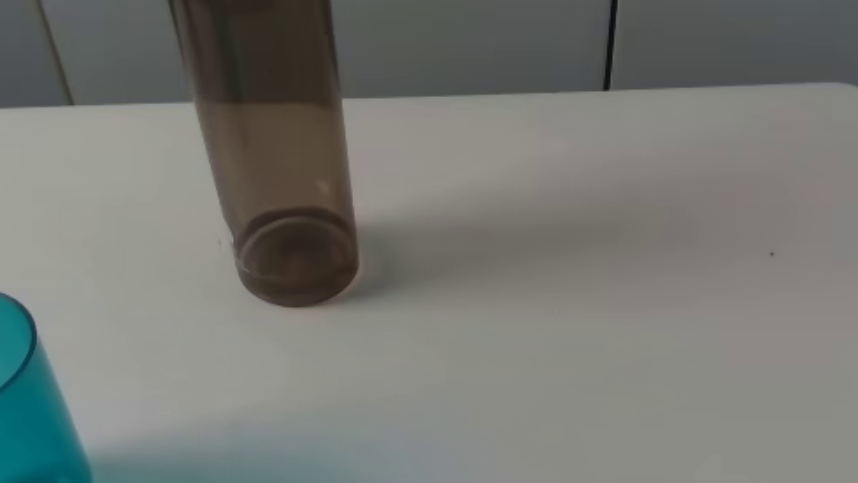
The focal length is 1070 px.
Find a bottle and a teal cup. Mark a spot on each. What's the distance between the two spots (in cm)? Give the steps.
Bottle: pixel (257, 36), depth ≈ 41.2 cm
Teal cup: pixel (11, 462), depth ≈ 39.0 cm
Offset across the image ≈ 18.2 cm
Depth offset = 41.2 - 39.0 = 2.2 cm
Total distance = sqrt(offset across the image^2 + depth offset^2) = sqrt(18.2^2 + 2.2^2) = 18.3 cm
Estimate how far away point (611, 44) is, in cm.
73.6
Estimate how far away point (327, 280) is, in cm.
52.2
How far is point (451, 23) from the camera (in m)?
0.716
